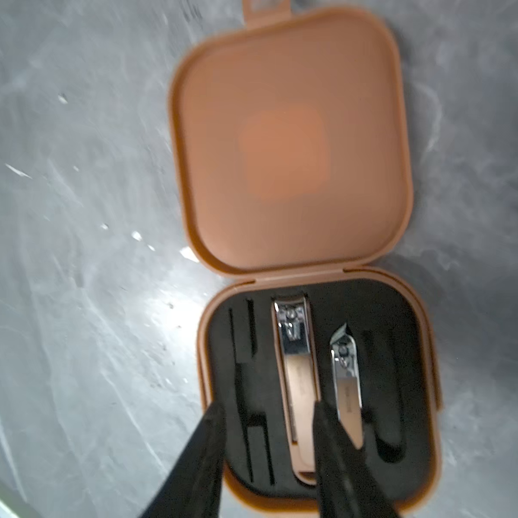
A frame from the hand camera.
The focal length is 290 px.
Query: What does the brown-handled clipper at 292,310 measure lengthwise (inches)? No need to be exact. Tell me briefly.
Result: 3 inches.
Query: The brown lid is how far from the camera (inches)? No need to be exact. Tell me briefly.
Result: The camera is 5 inches from the brown lid.
